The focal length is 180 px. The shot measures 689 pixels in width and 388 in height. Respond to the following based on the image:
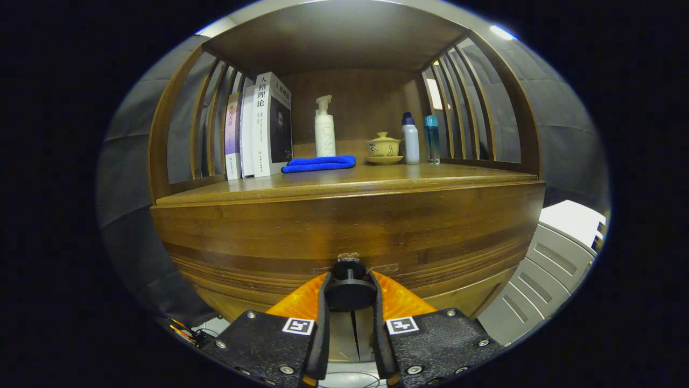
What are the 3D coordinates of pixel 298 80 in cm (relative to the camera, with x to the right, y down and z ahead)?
(-15.4, -42.2, 39.9)

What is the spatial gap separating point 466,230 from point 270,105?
396mm

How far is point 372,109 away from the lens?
0.438m

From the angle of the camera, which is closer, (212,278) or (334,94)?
(212,278)

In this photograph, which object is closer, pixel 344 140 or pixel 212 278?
pixel 212 278

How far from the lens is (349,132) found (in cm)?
45.6

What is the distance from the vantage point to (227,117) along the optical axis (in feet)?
0.916

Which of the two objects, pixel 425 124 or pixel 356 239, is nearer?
pixel 356 239

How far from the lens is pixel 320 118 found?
0.344 meters

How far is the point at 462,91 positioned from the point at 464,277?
0.396 meters

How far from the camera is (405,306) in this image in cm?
8.2

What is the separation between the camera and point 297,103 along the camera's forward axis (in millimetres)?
424

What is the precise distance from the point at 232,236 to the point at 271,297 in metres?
0.086

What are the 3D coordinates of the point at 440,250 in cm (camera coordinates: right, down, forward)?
(8.4, 5.2, 14.2)

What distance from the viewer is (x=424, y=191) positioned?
0.422 ft

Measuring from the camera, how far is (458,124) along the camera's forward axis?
12.10 inches

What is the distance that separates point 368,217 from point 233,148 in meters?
0.343

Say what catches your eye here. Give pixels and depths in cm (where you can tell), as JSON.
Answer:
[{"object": "knob", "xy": [350, 291], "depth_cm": 10.7}, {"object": "slatted cabinet", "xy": [177, 113]}, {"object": "drawer", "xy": [344, 237], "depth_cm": 13.6}, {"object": "countertop", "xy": [430, 175]}]
